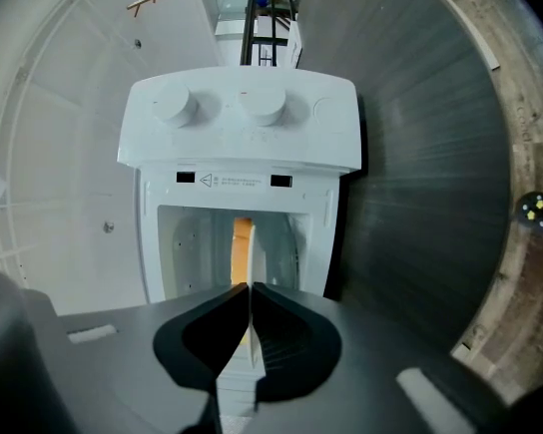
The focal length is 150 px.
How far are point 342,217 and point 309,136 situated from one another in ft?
0.38

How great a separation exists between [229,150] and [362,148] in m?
0.14

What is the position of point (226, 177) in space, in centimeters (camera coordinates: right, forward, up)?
(-4.5, 14.4, 4.0)

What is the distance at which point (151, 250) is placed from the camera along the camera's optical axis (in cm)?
14.8

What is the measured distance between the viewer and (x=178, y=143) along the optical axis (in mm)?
109

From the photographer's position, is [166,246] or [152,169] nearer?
[152,169]

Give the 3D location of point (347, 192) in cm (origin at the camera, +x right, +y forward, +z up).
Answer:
(9.6, 18.0, 3.0)

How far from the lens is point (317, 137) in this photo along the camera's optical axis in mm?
121

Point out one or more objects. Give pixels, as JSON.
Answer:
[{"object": "sandwich", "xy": [239, 243]}]

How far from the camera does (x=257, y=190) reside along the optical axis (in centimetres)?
15.1

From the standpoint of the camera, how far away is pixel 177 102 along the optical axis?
0.292 ft

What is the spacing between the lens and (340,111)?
0.387ft

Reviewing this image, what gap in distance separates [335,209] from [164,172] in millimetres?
195

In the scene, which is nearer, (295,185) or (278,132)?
(278,132)

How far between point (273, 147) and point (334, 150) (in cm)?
5.5

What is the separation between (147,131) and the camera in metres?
0.10

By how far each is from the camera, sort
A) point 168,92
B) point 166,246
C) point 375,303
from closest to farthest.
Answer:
point 168,92, point 375,303, point 166,246

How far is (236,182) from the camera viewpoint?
0.482 ft
